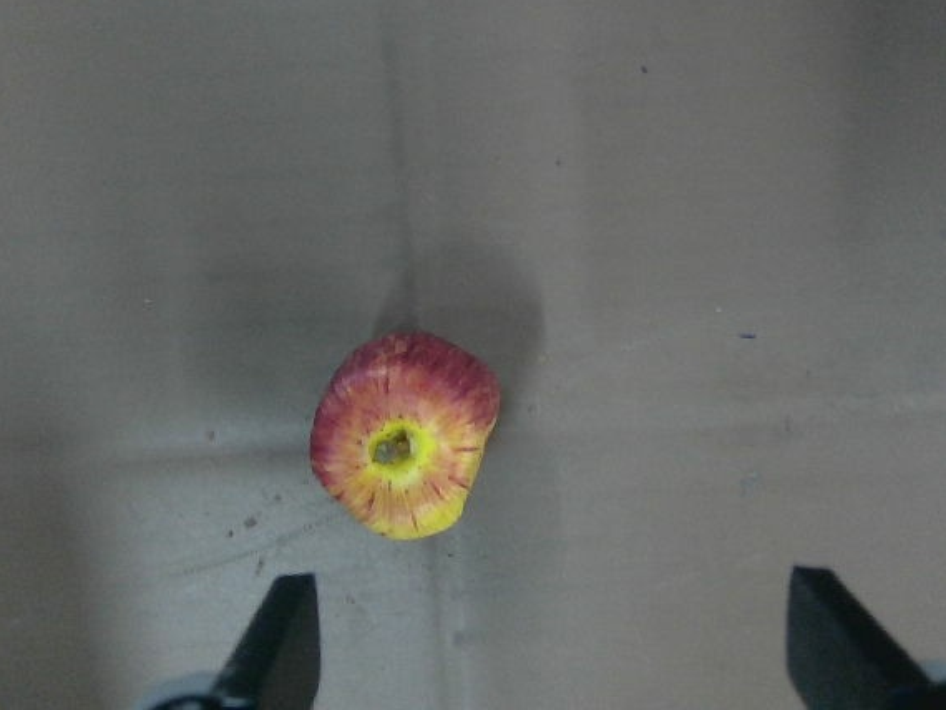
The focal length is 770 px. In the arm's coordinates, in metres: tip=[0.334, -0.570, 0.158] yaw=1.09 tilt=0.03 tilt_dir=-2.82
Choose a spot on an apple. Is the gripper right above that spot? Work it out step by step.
Apple: pixel (409, 410)
Going straight down, the gripper lands at: (531, 428)
Error right in the picture ~ -0.041 m
Error up in the picture ~ 0.020 m
Picture right, in the arm's axes = (cos(yaw), sin(yaw)) = (cos(1.09), sin(1.09)) = (0.462, 0.887)
Picture up, in the arm's axes = (-sin(yaw), cos(yaw)) = (-0.887, 0.462)
Move = error right * picture right + error up * picture up = -0.041 * (0.462, 0.887) + 0.020 * (-0.887, 0.462) = (-0.037, -0.027) m
Target = tip + move = (0.334, -0.570) + (-0.037, -0.027) = (0.297, -0.597) m
Length of the move = sqrt((-0.037)**2 + (-0.027)**2) = 0.046 m
Lined up (within 0.02 m)? 0.046 >= 0.02, so no
